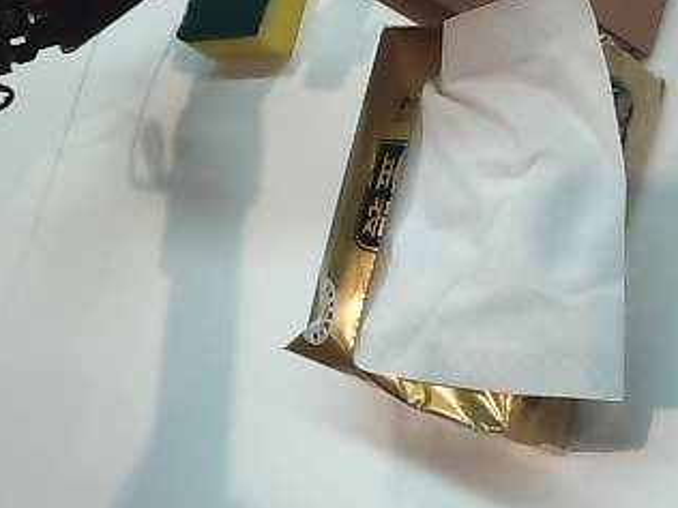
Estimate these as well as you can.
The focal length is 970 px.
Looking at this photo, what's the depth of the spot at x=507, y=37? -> 12.2 in or so.
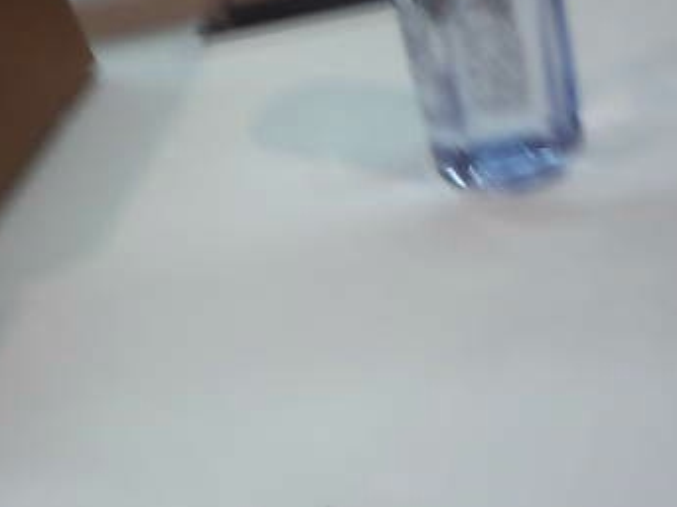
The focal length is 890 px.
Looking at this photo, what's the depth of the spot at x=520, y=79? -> 13.4 in or so.
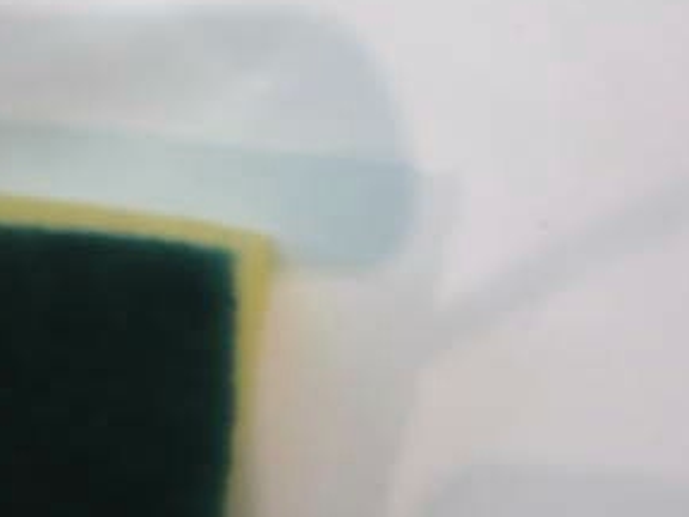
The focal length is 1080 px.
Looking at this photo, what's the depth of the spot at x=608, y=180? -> 4.0 in or so.
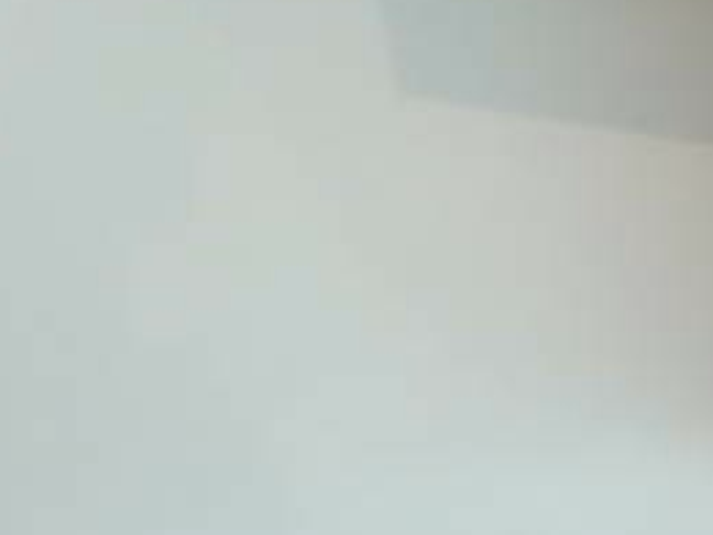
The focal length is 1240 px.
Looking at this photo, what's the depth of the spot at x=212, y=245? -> 12.2 in or so.
